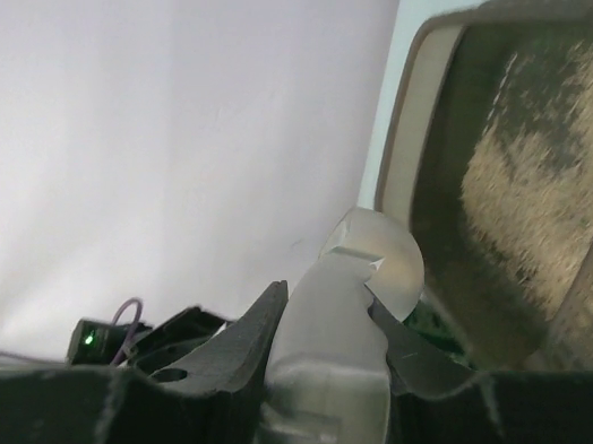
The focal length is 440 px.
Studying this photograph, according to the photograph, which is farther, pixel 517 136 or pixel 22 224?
pixel 22 224

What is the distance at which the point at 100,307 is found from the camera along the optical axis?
1112mm

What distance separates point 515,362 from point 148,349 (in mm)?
377

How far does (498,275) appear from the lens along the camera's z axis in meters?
0.415

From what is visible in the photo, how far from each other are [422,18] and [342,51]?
0.232 metres

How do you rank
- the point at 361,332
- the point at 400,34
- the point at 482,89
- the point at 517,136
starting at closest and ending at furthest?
the point at 361,332 < the point at 517,136 < the point at 482,89 < the point at 400,34

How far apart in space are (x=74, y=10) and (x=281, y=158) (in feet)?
1.618

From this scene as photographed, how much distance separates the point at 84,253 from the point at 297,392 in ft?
3.609

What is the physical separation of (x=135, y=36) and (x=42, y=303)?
2.187ft

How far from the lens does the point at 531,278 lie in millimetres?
368

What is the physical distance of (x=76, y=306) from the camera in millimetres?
1106

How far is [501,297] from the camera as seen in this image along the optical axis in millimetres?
392

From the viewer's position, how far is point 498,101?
45.7 centimetres

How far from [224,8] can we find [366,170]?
0.440m

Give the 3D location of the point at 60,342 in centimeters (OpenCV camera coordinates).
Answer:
(-59.6, 30.7, 113.7)

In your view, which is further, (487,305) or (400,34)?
(400,34)

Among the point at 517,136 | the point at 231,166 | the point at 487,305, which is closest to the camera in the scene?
the point at 487,305

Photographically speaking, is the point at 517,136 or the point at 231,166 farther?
the point at 231,166

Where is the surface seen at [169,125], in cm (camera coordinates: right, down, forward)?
(-27.3, -20.7, 97.7)

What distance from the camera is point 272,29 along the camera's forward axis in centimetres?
92.6

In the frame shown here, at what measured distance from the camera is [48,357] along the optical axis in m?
1.146

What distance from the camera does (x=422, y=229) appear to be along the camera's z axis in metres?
0.496

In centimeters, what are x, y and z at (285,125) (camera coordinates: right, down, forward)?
(-2.3, -21.2, 99.3)
